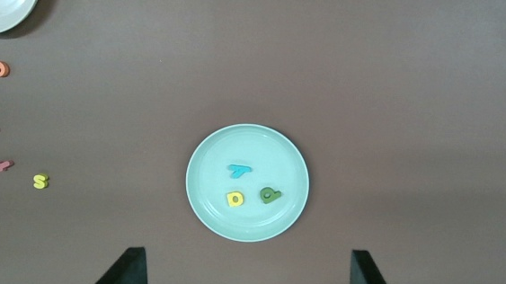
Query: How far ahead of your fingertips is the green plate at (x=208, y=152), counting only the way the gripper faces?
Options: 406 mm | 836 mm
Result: 406 mm
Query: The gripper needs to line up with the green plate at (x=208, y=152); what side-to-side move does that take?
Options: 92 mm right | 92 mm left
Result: 92 mm left
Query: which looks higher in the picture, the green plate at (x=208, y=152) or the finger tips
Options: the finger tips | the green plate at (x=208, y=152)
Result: the green plate at (x=208, y=152)
